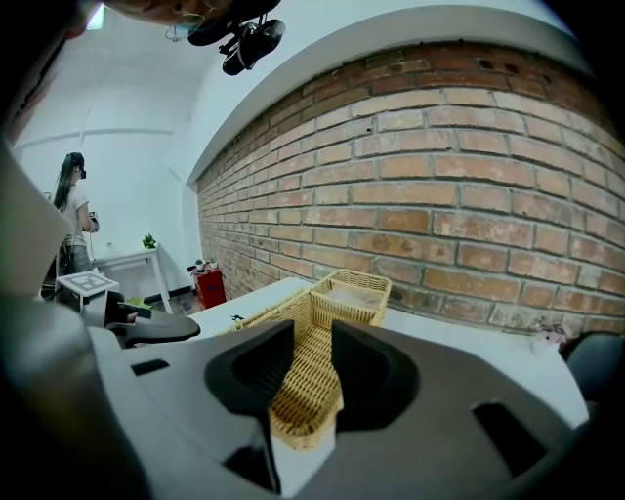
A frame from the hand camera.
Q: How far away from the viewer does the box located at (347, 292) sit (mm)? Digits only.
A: 254
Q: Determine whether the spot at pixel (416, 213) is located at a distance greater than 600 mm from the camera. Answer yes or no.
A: no
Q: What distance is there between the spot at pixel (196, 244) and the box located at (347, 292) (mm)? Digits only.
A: 1980
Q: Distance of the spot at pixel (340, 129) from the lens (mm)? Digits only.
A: 329
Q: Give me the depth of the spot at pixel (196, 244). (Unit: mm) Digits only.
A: 1549
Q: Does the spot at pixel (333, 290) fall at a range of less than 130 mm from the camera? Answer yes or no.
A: no
